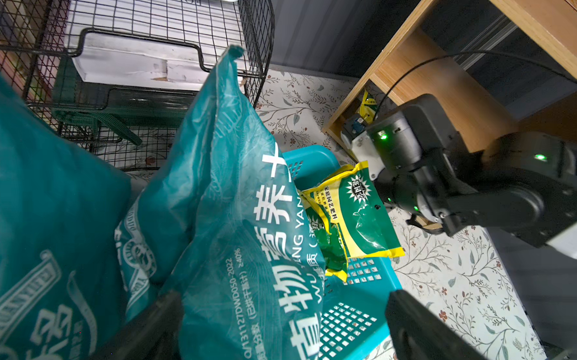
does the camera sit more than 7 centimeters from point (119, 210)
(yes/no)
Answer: Yes
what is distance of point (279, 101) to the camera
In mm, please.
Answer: 504 millimeters
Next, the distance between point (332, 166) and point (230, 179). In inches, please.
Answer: 9.5 inches
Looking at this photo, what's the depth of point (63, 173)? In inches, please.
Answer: 3.6 inches
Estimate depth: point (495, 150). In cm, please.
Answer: 19.6 centimeters
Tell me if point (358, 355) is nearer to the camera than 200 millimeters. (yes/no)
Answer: No
